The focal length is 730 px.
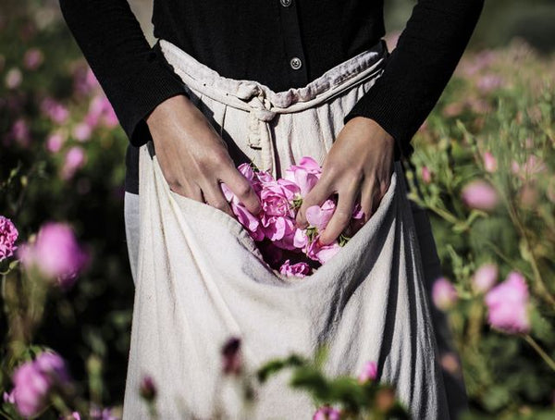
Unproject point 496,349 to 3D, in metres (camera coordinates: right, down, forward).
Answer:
(0.60, 0.38, 2.01)

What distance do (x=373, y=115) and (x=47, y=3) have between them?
10.6 metres

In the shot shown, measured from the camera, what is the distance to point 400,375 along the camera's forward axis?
3.34 feet

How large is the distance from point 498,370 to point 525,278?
1.39ft

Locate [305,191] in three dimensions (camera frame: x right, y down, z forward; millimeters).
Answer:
(39, -25, 1008)

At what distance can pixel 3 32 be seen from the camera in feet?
16.9

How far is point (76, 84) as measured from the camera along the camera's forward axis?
13.2ft

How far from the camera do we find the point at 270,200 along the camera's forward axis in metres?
1.02

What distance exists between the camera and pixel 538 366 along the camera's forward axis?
6.50 feet

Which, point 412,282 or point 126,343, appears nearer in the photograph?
point 412,282

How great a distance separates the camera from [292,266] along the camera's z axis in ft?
3.35

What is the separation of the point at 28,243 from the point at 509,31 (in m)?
13.8

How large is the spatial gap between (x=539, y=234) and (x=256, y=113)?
72 cm

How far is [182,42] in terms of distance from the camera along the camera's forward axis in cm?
112

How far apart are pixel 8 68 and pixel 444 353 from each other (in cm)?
343

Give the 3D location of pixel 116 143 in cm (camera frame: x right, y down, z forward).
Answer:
(-71, -29, 323)

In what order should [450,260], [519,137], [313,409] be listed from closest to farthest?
1. [313,409]
2. [519,137]
3. [450,260]

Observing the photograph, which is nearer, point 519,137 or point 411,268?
point 411,268

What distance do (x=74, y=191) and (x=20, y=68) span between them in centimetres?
179

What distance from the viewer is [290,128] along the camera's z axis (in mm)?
1072

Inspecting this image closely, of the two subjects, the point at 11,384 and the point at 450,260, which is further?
the point at 450,260

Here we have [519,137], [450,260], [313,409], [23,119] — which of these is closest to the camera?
[313,409]

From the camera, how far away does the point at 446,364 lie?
51.9 inches
